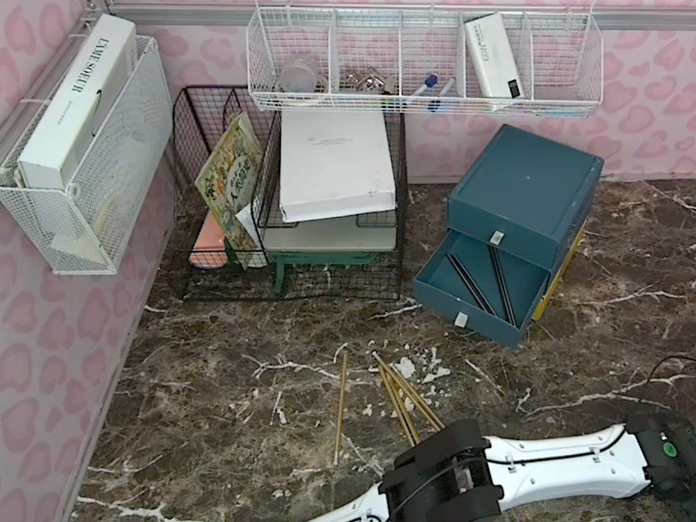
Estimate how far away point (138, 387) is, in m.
0.947
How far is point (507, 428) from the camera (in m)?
0.890
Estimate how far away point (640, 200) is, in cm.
120.3
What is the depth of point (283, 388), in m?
0.938
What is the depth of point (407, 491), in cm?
58.5
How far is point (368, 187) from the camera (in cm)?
87.7
